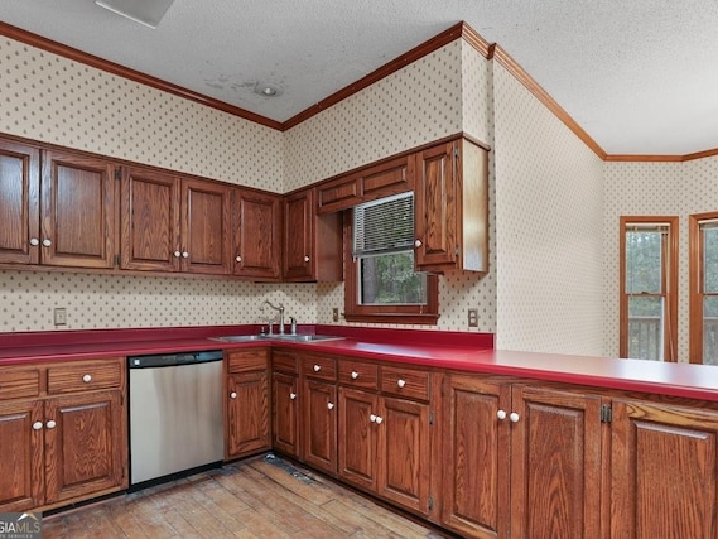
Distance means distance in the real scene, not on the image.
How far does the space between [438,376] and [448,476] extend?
1.67 feet

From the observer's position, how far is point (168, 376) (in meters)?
2.82

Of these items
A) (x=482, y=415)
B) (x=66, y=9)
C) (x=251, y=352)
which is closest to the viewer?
(x=482, y=415)

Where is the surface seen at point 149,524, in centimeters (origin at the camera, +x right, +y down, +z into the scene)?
(-115, 141, 233)

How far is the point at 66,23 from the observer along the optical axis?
2.60 meters

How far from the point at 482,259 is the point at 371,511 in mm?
1651

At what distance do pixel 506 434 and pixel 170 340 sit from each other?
265 cm

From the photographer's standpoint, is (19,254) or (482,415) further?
(19,254)

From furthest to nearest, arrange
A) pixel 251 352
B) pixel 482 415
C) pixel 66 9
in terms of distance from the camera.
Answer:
pixel 251 352, pixel 66 9, pixel 482 415

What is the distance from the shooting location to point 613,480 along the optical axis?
1.65 m

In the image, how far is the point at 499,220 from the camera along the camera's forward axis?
2723mm

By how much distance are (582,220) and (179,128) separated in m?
3.79

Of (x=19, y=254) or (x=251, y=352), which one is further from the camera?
(x=251, y=352)

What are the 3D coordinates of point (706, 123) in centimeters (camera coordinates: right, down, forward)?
(324, -136, 386)

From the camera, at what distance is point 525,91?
3130 mm

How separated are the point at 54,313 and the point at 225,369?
1196 millimetres

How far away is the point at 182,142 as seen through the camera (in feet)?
11.2

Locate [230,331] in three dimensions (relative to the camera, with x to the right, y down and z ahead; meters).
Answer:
(-1.17, 0.56, 3.85)

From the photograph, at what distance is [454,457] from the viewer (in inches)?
84.7

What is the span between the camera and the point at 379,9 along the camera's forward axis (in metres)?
2.41

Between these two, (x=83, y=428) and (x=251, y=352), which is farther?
(x=251, y=352)

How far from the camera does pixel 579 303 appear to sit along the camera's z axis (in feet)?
13.1

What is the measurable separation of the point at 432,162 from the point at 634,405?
1.73 m
